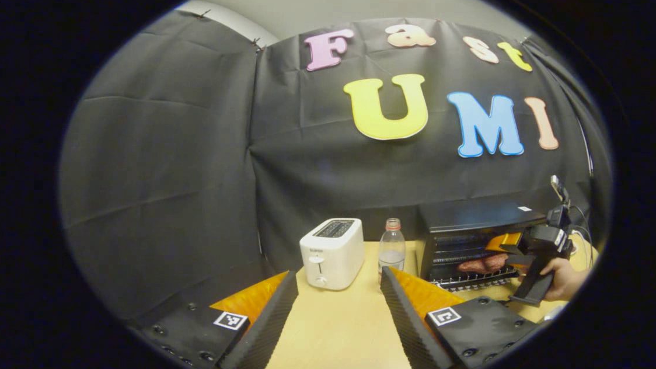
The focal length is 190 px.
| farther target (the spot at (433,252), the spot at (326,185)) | The spot at (326,185) |
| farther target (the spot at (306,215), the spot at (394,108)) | The spot at (306,215) |
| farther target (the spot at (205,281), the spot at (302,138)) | The spot at (302,138) |
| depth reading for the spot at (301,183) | 81.4 cm |
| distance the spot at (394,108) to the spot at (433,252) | 62.7 cm |
